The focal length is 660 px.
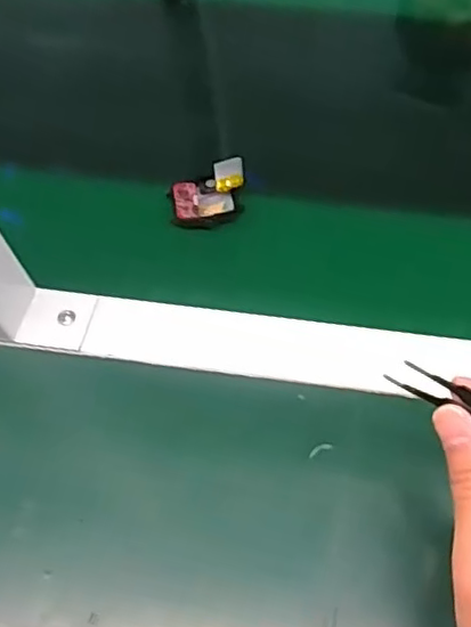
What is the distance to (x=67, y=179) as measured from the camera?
0.55 metres

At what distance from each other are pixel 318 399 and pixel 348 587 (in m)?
0.10

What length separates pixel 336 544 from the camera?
0.34 metres

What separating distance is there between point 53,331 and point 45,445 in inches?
2.75

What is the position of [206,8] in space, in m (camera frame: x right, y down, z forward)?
(-0.026, -0.320, 0.710)

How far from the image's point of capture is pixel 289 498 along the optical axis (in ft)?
1.17

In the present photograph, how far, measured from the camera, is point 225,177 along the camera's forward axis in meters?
0.45

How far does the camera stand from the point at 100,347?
0.41m

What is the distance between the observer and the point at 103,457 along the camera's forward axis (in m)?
0.40

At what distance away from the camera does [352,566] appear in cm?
33.1

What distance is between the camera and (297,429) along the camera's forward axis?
366mm

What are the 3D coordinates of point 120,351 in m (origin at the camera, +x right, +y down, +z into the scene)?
(-0.066, 0.023, 0.403)

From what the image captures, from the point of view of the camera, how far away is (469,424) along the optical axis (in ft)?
0.81

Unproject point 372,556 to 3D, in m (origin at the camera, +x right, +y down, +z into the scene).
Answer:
(0.071, 0.124, 0.328)
